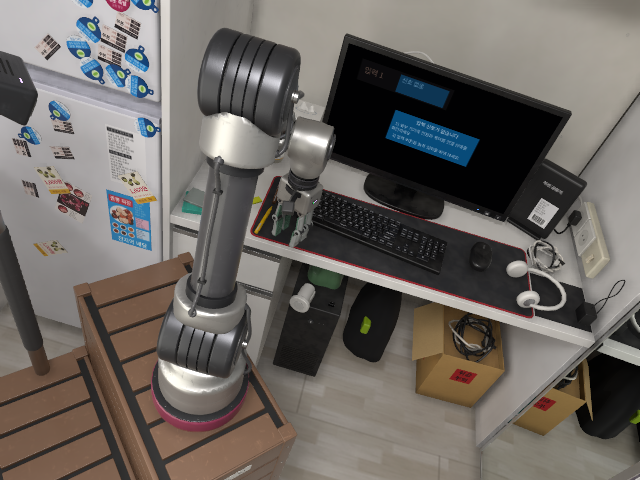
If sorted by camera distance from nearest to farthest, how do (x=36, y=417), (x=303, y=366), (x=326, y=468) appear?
(x=36, y=417), (x=326, y=468), (x=303, y=366)

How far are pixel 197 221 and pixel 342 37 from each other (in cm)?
74.8

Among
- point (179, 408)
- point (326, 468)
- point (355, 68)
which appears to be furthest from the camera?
point (326, 468)

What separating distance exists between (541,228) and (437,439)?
892 mm

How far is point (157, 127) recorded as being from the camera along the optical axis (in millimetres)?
1205

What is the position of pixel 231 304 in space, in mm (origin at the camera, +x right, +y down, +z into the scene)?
(-134, 98, 776)

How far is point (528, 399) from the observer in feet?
5.514

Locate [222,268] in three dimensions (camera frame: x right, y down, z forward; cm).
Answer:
(-13.9, 4.1, 72.8)

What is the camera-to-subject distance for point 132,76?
1121 millimetres

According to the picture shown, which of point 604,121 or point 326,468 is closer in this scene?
point 604,121

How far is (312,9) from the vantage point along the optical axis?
1.575 m

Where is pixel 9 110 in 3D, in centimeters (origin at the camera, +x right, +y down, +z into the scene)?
(-40.6, -16.9, 66.8)

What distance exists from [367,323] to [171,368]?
1.213 metres

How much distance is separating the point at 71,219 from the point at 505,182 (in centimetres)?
127.7

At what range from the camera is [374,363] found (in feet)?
6.952

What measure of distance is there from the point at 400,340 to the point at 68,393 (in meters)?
1.416

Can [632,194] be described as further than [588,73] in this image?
No

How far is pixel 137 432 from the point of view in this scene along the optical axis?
2.976ft

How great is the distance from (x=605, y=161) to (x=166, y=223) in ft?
4.492

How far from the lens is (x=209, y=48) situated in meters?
0.573

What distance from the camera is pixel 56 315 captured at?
1885 mm

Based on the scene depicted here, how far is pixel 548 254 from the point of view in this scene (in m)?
1.611
